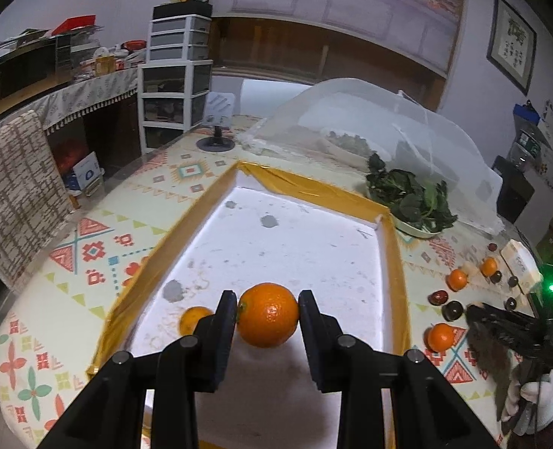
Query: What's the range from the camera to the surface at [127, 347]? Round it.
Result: Approx. 0.14 m.
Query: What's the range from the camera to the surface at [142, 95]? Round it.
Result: Approx. 1.11 m.
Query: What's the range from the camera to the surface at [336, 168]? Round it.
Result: Approx. 0.46 m.
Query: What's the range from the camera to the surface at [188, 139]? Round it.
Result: Approx. 0.46 m.
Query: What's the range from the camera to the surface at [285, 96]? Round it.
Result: Approx. 0.81 m.
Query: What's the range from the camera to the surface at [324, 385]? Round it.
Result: Approx. 0.06 m.
